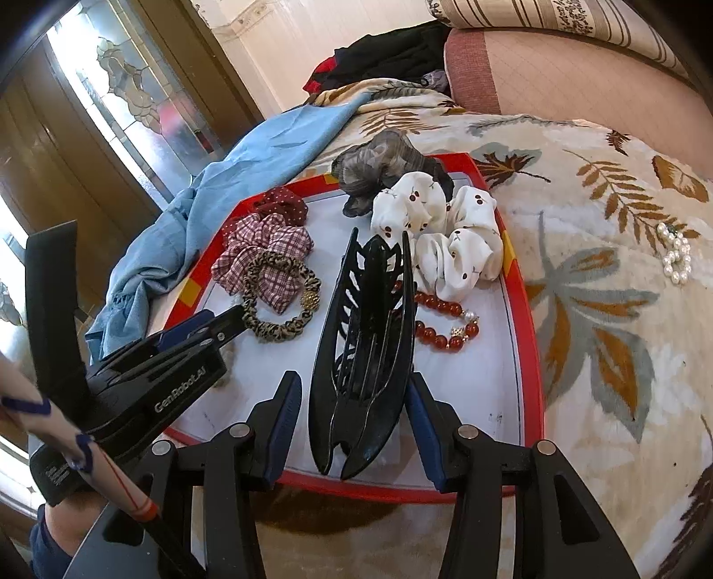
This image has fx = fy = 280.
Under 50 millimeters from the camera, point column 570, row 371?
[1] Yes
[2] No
2
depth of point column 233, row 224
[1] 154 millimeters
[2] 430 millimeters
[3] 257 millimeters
3
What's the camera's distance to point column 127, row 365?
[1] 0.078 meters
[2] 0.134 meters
2
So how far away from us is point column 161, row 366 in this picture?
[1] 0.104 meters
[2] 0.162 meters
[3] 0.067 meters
1
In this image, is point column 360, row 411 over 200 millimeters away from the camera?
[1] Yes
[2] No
2
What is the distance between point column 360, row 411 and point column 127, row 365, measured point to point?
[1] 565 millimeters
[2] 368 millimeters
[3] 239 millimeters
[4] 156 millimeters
4
